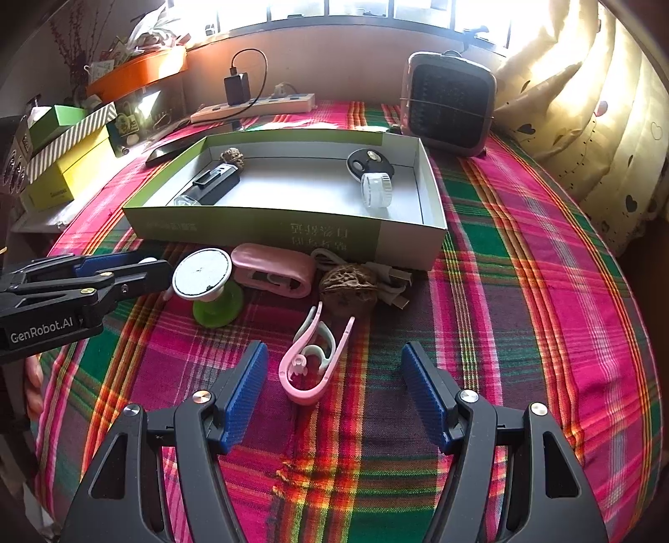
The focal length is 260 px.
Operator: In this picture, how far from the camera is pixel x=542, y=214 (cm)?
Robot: Somewhere near 21.0 centimetres.
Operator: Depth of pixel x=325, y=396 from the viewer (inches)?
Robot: I'd estimate 4.4 inches.
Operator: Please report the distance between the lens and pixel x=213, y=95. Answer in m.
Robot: 0.493 metres or so.
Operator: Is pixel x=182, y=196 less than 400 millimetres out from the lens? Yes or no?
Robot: yes
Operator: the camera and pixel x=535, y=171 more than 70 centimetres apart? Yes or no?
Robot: no
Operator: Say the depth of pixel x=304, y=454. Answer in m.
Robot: Estimated at 0.093 metres.
